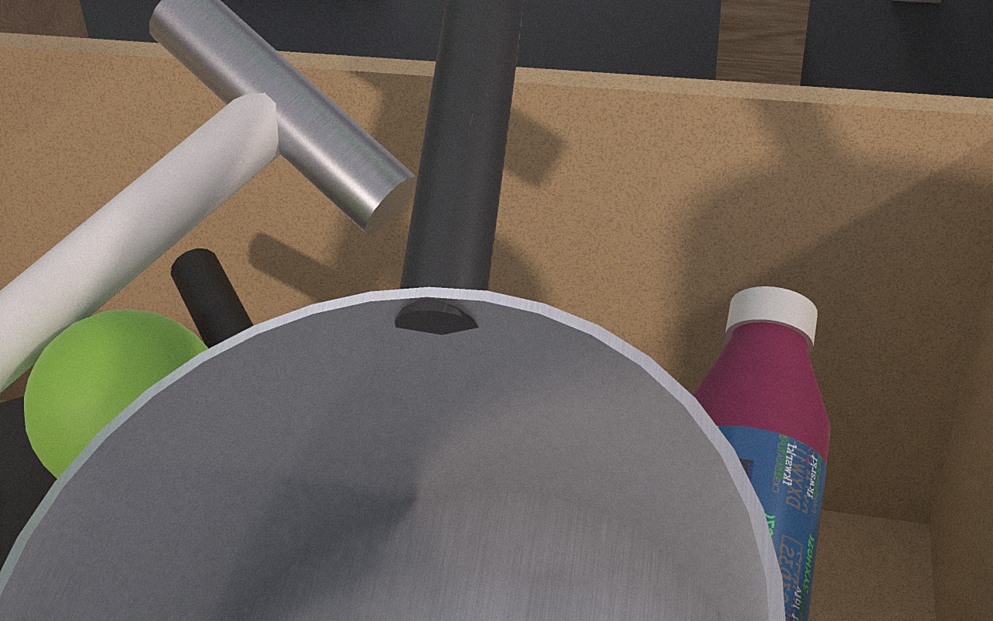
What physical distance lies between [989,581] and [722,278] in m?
0.165

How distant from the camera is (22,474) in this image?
0.528 metres

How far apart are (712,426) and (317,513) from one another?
0.142 metres

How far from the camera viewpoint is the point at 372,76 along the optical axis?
0.517 m

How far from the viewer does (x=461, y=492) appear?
14.42 inches

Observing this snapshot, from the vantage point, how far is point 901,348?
0.537 metres

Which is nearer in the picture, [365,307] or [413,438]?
[365,307]

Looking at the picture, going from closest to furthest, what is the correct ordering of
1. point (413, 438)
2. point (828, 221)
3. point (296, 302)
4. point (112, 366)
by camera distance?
point (413, 438)
point (112, 366)
point (828, 221)
point (296, 302)

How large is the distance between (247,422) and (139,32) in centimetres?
263.1

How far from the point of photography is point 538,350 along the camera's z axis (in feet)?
0.976

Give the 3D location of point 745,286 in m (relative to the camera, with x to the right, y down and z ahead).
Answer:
(0.108, -0.010, 0.536)

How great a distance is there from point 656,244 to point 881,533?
0.185 m

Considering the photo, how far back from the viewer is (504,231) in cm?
54.8

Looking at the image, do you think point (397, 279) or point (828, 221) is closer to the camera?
point (828, 221)

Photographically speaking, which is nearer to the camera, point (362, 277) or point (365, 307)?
point (365, 307)

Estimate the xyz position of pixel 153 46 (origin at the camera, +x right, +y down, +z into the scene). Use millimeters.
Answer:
(-152, -117, 545)

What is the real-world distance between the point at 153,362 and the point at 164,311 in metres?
0.249

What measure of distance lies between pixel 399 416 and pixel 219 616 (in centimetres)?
7.8

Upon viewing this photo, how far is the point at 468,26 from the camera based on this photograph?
1.081 feet

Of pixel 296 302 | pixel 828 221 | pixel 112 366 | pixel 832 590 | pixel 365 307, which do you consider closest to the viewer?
pixel 365 307

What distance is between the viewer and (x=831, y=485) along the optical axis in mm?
591

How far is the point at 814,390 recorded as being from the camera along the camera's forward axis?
15.82 inches

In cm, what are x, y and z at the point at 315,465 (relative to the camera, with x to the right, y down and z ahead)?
(-5.0, 4.3, 34.1)
